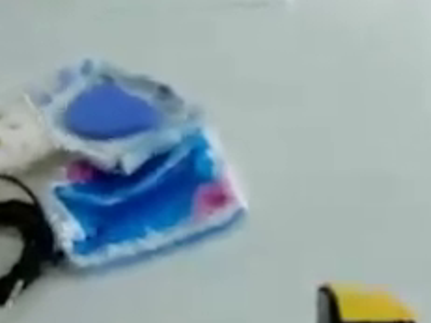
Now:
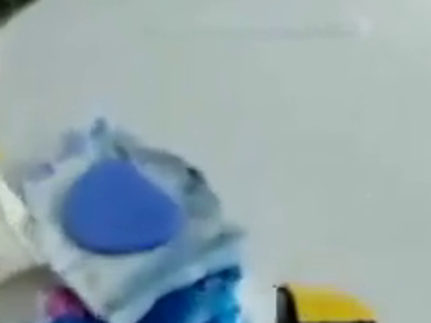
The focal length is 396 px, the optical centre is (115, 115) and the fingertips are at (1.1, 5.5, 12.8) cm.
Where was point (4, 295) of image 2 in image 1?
[31, 174]
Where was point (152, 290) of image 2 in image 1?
[146, 146]
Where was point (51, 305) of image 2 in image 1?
[69, 172]
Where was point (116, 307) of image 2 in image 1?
[123, 157]
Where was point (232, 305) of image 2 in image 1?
[204, 143]
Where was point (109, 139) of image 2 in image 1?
[96, 72]
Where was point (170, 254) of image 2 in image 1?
[154, 130]
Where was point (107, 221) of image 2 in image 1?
[102, 119]
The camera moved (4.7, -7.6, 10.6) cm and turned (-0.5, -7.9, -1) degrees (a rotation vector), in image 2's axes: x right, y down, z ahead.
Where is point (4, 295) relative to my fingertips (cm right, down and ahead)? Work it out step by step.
Match in image 1: (31, 174)
Lens distortion: too large to triangulate
Depth ≈ 26.7 cm
Right of the camera ≈ -8.3 cm
Down from the camera ≈ 13.6 cm
From the fingertips = (right, down, depth) - fingertips = (-8.3, 13.6, 26.7) - (1.1, 5.5, 12.8) = (-9.4, 8.1, 13.9) cm
Between the fingers? no
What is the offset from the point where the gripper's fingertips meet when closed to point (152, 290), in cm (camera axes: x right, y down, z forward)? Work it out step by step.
Match in image 1: (146, 146)
Lens distortion: too large to triangulate
Depth ≈ 20.2 cm
Right of the camera ≈ 2.1 cm
Down from the camera ≈ 9.6 cm
From the fingertips = (right, down, depth) - fingertips = (2.1, 9.6, 20.2) - (1.1, 5.5, 12.8) = (1.0, 4.1, 7.4) cm
Between the fingers? no
